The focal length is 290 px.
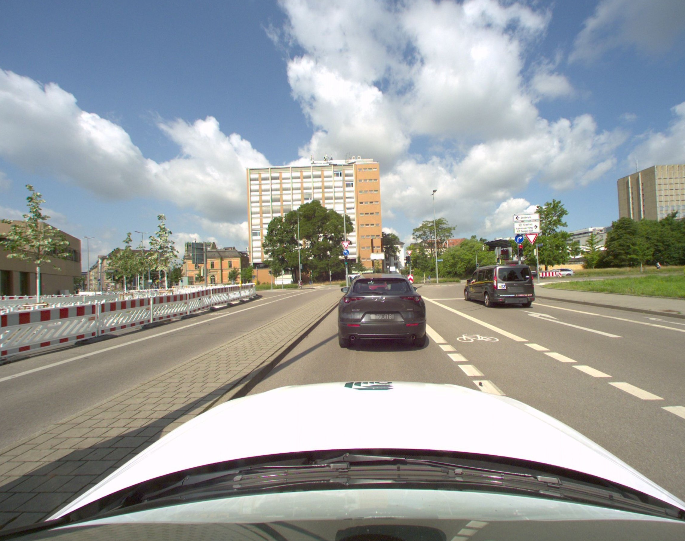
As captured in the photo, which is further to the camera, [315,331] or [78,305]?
[78,305]

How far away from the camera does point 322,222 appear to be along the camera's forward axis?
7167 centimetres

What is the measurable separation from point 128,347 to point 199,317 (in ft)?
18.4

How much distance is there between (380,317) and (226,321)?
7.11 m

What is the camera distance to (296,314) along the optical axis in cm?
1061

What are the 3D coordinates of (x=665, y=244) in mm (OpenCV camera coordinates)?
(68777, -5408, 57071)

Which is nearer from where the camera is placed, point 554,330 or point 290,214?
point 554,330

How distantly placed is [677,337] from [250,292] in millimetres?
21263

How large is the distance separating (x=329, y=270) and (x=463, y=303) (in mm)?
55201

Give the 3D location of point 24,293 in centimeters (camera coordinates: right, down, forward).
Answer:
(-2545, 183, 2551)

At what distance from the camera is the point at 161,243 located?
19472 mm

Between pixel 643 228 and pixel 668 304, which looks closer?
pixel 668 304

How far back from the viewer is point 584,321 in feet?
26.2

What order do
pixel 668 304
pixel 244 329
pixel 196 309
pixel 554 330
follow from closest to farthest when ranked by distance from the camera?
pixel 554 330
pixel 244 329
pixel 668 304
pixel 196 309

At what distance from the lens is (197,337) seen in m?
8.01

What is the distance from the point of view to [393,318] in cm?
566

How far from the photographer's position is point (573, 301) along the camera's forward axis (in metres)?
12.7

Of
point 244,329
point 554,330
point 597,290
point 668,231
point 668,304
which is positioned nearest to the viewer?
point 554,330

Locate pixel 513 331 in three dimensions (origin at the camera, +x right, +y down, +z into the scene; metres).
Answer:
(4.29, 1.51, 7.01)

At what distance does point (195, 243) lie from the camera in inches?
1364

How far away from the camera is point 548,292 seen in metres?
16.3

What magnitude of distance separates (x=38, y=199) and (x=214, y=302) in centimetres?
830

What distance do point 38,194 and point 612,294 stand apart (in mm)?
26539
